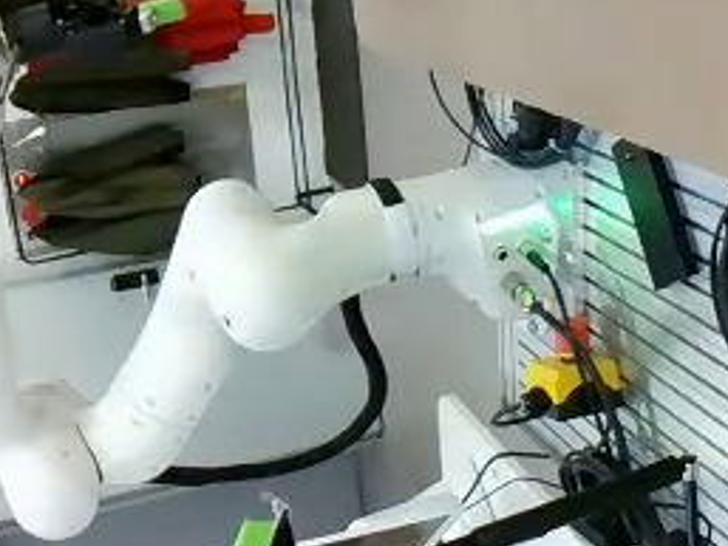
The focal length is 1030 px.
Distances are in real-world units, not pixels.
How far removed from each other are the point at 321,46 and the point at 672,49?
12.658 ft

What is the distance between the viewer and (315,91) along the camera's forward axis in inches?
173.86

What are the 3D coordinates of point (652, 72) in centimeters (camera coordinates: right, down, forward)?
(18.8, -13.3, 64.7)

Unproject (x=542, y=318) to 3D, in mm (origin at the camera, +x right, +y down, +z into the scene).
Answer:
(190, 49, 1087)

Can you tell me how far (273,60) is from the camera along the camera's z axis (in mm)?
4339

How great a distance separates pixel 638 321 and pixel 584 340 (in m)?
0.082

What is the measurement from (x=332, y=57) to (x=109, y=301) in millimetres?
1429

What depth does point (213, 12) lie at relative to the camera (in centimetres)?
394.6

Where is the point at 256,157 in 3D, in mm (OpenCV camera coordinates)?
(-473, -500, 4435)

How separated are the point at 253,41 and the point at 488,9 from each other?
3.564 m

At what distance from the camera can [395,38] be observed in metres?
1.109

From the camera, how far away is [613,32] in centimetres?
68.2

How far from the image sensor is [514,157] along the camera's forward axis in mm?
1127

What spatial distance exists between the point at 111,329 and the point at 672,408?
374.3 centimetres

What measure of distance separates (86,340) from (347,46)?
5.598 ft

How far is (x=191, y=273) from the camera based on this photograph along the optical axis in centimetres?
105.9

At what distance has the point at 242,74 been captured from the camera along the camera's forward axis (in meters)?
4.330

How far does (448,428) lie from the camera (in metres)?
1.437
